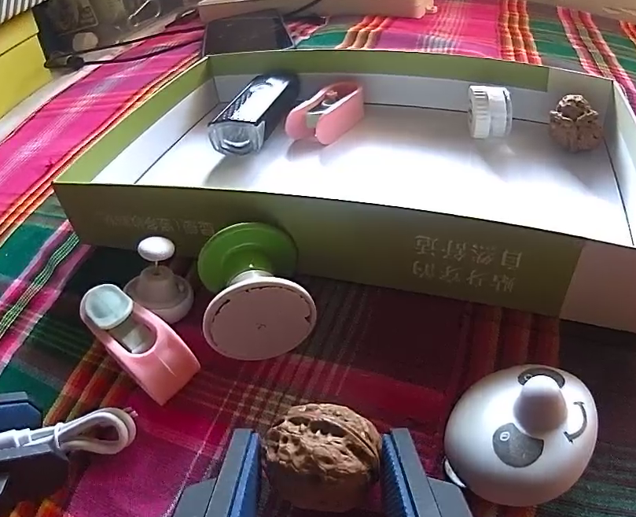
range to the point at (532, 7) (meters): 0.454
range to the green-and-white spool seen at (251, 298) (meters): 0.132
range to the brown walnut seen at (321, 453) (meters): 0.101
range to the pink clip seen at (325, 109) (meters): 0.244
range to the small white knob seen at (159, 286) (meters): 0.158
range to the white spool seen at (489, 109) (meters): 0.214
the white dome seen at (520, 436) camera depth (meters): 0.101
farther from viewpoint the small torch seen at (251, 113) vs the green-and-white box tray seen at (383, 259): small torch
